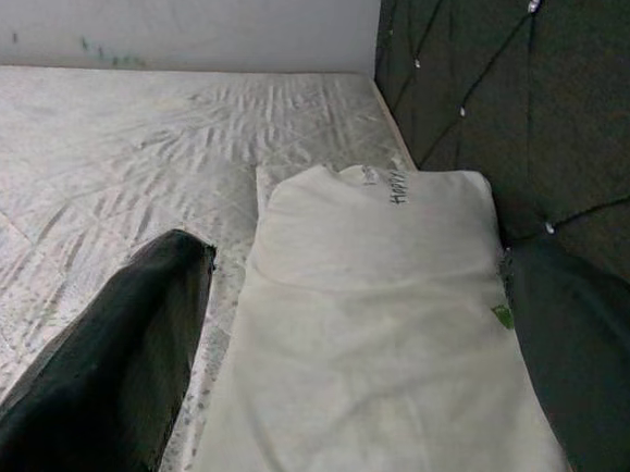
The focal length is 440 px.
- Could you work out the distance between pixel column 544, row 299 and the pillow near column 377, row 305?
- 0.300 meters
- depth of the pillow near column 377, row 305
- 0.380 meters
- Tell me how far into the scene pixel column 511, row 433 sits, measured from the camera.
- 0.300 meters
- Determine whether pixel column 189, row 252 is positioned at a distance of less than 0.2 meters from the camera.
- yes
